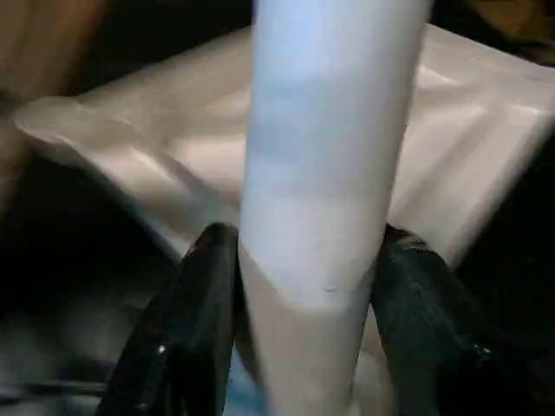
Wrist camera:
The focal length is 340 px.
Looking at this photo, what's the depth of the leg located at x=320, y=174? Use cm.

7.4

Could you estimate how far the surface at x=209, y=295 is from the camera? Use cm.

7.0

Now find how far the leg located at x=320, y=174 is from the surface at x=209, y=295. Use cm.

3.4

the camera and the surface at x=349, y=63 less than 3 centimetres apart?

nope

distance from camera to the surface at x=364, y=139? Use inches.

2.9

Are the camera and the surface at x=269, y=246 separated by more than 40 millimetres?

yep

